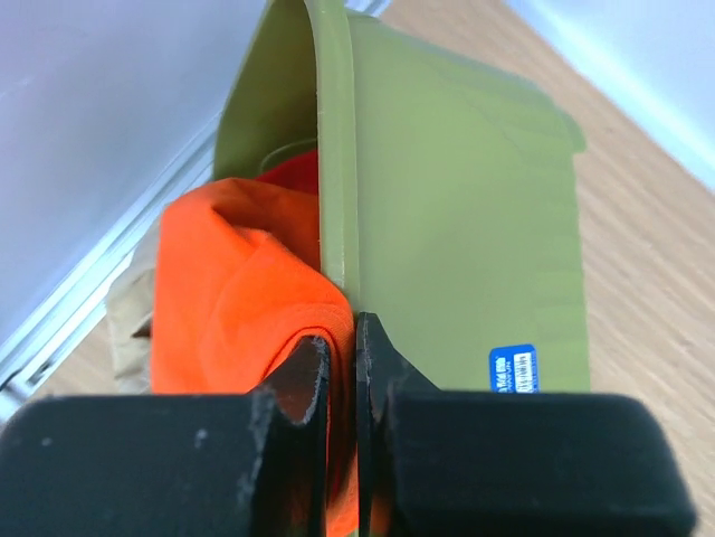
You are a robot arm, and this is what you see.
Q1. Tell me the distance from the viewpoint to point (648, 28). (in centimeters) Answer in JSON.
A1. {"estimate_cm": 43.3}

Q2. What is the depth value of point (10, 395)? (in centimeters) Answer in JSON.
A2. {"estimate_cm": 38.2}

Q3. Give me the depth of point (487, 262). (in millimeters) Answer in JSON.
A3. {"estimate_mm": 185}

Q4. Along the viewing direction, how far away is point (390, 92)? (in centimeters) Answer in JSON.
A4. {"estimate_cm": 17.0}

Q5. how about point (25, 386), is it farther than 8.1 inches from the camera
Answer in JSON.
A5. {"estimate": true}

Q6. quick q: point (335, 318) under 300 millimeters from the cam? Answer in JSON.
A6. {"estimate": true}

